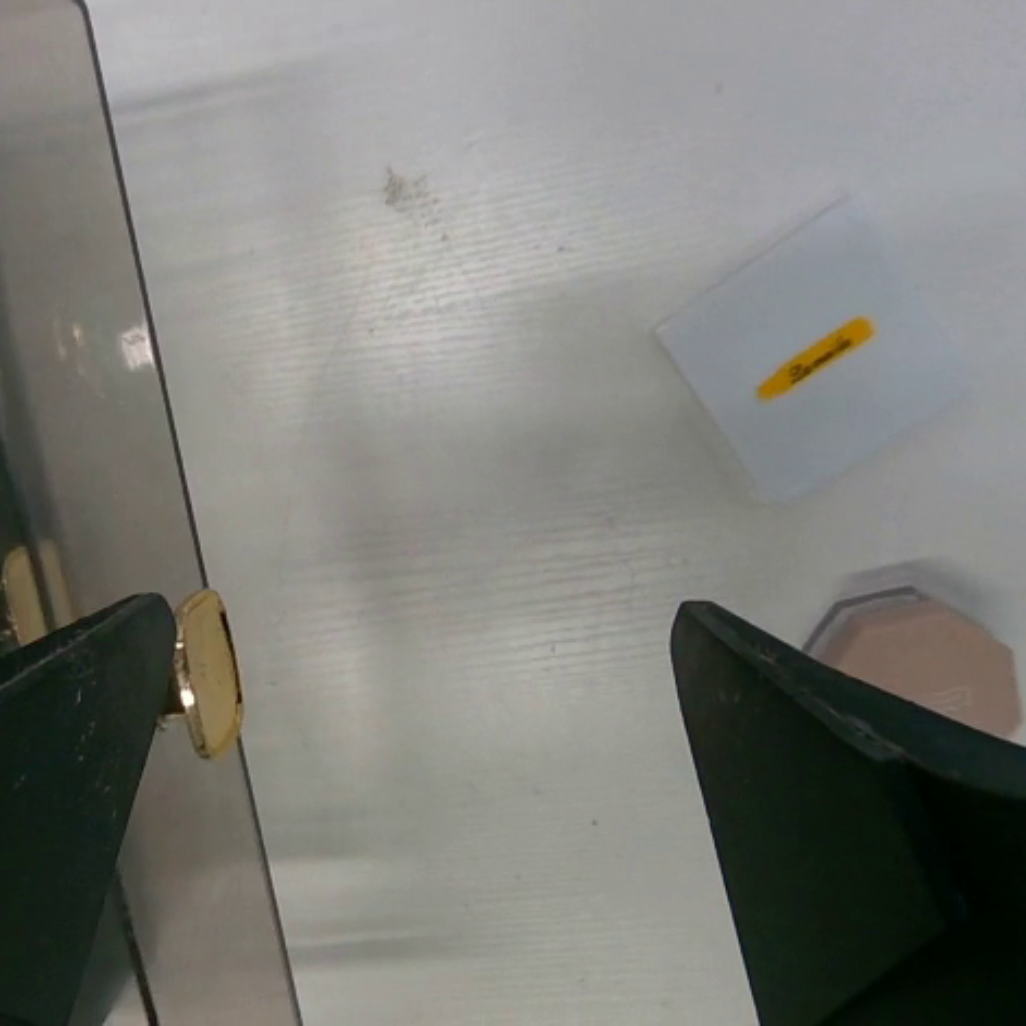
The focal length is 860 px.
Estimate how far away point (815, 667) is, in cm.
10.8
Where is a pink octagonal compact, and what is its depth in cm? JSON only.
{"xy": [911, 656], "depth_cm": 27.8}
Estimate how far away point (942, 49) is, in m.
0.262
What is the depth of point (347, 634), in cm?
32.7
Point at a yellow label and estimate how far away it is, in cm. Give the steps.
Position in the image: (809, 353)
Edge pixels: (758, 397), (871, 322)
Span in pixels = sqrt((871 - 758)**2 + (397 - 322)**2) = 136 px
Real span ~ 4.2 cm
Distance from the camera = focal length * real span / span in pixels = 860 * 4.2 / 136 = 26.6 cm
